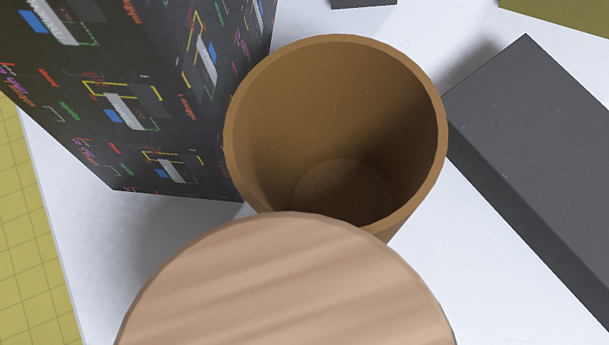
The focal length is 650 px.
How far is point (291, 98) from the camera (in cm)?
23.6
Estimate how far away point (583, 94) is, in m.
0.26
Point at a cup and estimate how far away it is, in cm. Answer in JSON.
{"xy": [337, 133], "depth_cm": 26.7}
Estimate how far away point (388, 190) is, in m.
0.28
